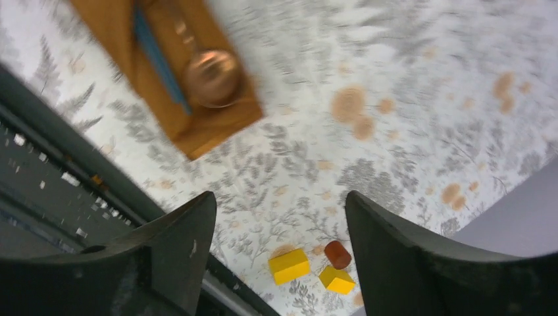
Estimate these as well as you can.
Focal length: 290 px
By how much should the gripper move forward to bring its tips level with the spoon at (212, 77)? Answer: It's 130 millimetres.
